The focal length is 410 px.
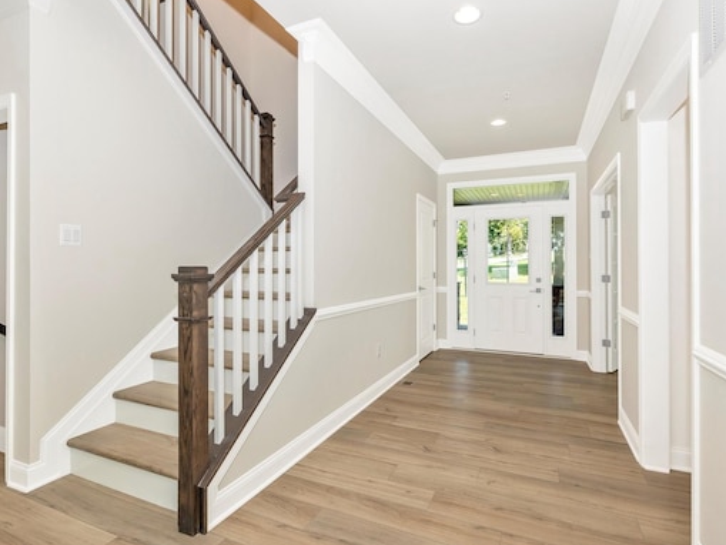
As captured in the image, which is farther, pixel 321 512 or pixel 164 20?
pixel 164 20

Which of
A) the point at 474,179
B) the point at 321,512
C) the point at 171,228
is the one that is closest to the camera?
the point at 321,512

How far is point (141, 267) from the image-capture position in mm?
2719

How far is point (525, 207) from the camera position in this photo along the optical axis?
539 centimetres

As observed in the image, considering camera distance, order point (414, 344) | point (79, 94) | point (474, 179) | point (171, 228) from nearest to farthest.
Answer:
point (79, 94) < point (171, 228) < point (414, 344) < point (474, 179)

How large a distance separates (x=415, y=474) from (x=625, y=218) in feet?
7.03

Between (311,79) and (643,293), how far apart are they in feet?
7.92

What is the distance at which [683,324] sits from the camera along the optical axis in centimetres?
225

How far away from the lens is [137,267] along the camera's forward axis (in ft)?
8.82

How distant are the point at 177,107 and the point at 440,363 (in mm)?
3738

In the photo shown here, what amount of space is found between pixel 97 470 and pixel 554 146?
5.24m

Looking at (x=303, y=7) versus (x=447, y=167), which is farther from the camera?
(x=447, y=167)

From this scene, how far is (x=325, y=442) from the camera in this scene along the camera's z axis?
2752 millimetres

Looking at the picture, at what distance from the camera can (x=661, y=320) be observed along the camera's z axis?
2.27 m

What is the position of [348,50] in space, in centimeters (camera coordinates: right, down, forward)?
(-9, -153, 287)

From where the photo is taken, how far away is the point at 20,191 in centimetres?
216

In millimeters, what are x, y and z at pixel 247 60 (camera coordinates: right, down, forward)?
(-1338, -2466, 4896)

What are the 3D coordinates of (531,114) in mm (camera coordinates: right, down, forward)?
(1611, -1503, 3910)

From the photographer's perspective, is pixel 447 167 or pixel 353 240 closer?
pixel 353 240

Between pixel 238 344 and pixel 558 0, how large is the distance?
252 centimetres

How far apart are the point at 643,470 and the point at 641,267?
1171mm

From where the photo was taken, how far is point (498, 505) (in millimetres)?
1994

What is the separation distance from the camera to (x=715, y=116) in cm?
139
